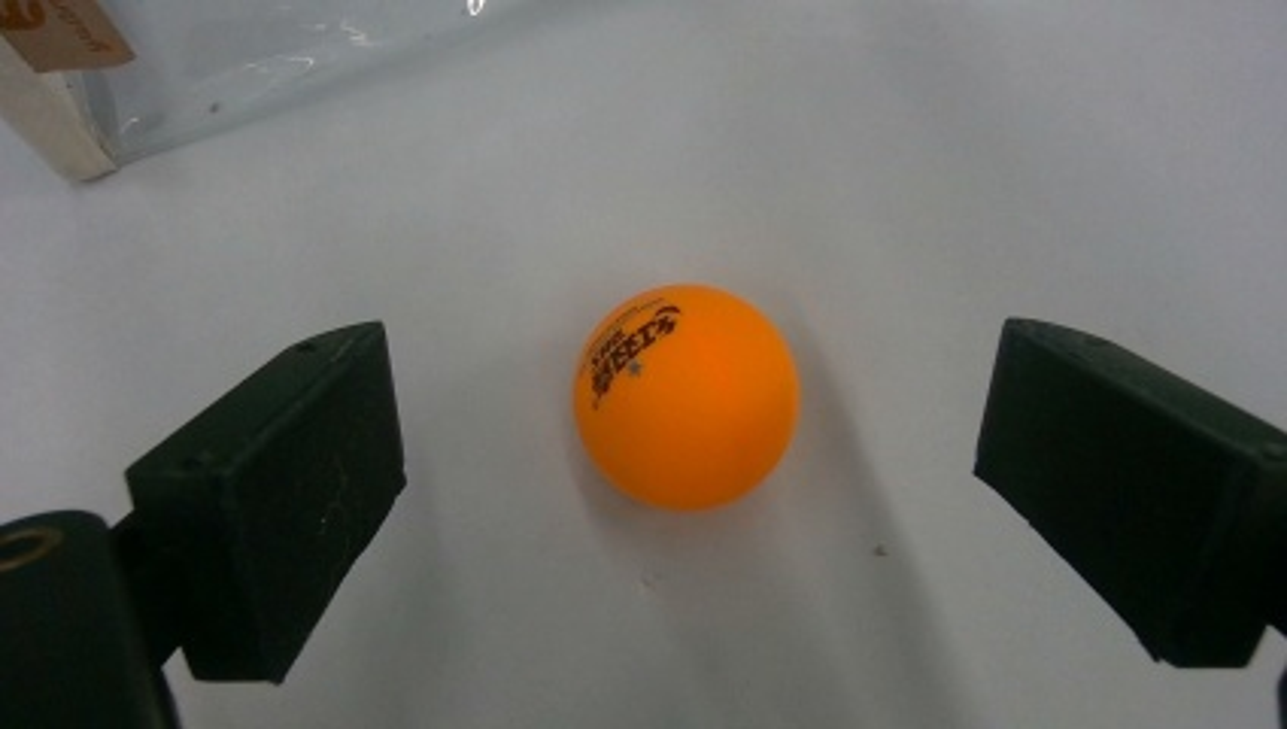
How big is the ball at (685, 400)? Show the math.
Actual size ≈ 3.8 cm
Opposite edges: (685, 287), (685, 508)
Size in the image = 508 - 287 = 221 px
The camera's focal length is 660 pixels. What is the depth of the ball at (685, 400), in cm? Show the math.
Distance = focal length × actual size / size in the image = 660 × 3.8 / 221 = 11.3 cm
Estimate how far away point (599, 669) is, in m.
0.126
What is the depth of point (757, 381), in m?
0.106
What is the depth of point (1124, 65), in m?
0.159
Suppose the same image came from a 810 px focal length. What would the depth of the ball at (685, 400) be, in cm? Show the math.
Distance = focal length × actual size / size in the image = 810 × 3.8 / 221 = 13.9 cm
